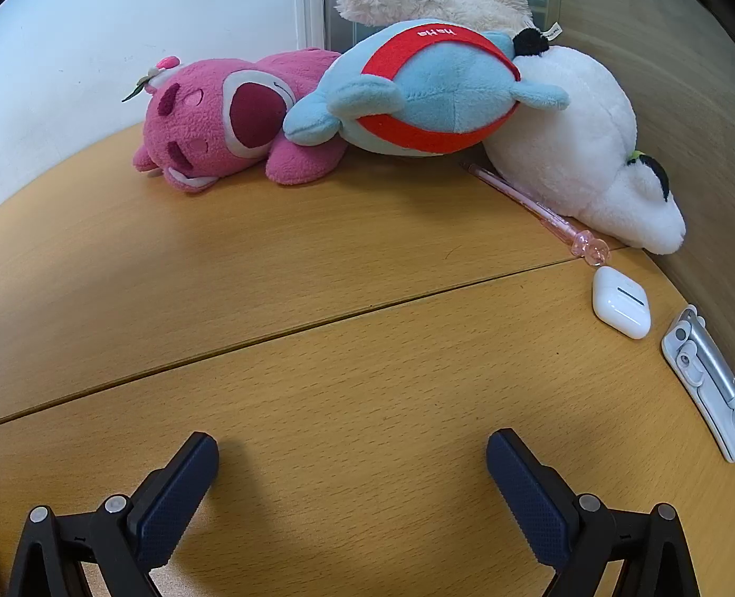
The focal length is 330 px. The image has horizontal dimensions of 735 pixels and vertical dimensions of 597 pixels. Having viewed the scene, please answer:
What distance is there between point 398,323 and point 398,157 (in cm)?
19.2

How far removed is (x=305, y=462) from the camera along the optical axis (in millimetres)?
109

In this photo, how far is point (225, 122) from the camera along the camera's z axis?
20.2 cm

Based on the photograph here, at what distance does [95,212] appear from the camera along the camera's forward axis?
0.759 feet

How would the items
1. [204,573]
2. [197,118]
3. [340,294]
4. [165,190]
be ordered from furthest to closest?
[165,190], [197,118], [340,294], [204,573]

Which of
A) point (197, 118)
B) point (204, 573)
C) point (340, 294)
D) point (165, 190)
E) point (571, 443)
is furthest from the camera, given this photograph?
point (165, 190)

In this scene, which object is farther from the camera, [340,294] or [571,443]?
[340,294]

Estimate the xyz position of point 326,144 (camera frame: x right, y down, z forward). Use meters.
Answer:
(-0.030, -0.121, 0.233)

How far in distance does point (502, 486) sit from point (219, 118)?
276 mm

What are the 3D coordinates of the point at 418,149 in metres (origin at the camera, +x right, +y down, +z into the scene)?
(0.033, -0.096, 0.192)

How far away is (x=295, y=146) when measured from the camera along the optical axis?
22.6cm

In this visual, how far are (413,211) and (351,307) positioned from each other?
9.8 centimetres

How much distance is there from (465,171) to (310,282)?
195 millimetres

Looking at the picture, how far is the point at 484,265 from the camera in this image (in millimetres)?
187

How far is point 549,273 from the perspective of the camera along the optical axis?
0.189 m

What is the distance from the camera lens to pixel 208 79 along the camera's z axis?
0.184 meters

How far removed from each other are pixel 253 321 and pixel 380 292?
0.065 meters

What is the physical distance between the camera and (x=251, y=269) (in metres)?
0.174

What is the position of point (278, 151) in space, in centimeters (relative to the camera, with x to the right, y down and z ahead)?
(-6.8, -11.8, 23.2)

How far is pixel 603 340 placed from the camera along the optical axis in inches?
6.13

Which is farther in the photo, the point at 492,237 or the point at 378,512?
the point at 492,237

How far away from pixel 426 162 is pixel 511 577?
304mm

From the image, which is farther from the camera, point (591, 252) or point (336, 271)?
point (591, 252)
